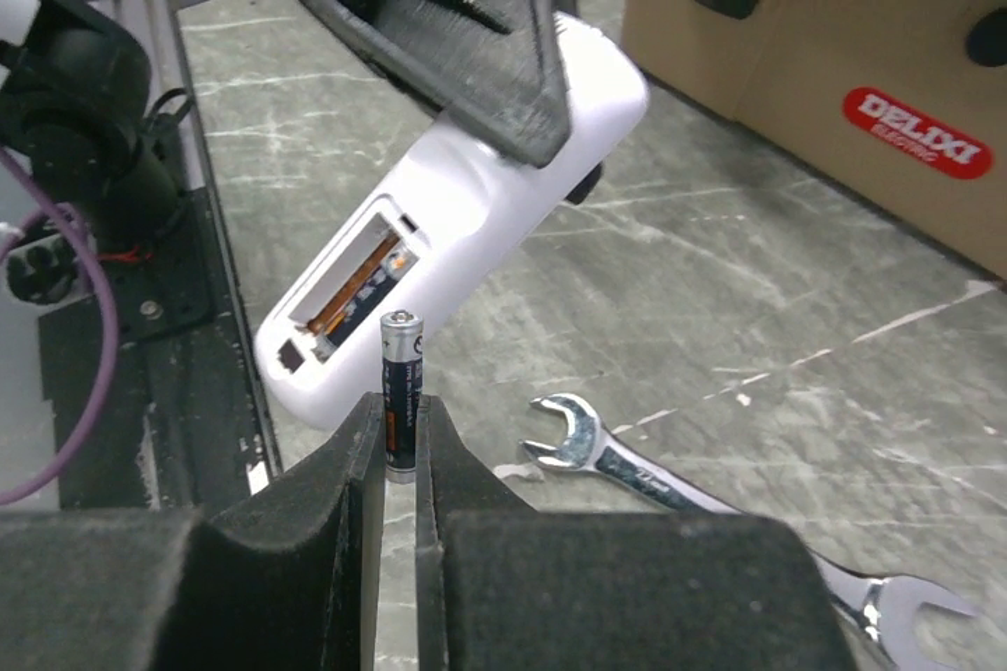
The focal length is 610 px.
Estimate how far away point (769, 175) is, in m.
0.40
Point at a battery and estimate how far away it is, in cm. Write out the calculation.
Pixel: (399, 322)
Endpoints: (402, 311), (402, 482)
Size in the image = 482 - 311 = 171 px
Actual size ≈ 4.2 cm
Distance from the camera = focal length · actual size / size in the image = 610 · 4.2 / 171 = 15.0 cm
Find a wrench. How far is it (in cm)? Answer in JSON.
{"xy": [860, 600], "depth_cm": 3.0}
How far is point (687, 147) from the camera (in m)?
0.42
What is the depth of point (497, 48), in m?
0.15
